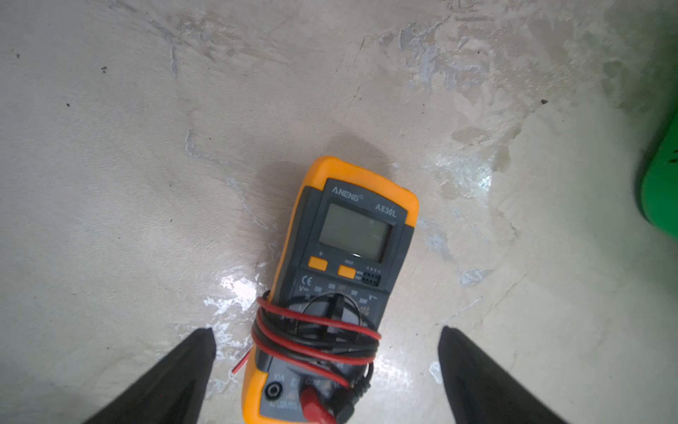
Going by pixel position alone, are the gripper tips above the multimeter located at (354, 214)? No.
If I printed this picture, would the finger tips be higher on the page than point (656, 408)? Yes.
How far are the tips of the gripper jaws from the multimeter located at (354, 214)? 6.0 centimetres.
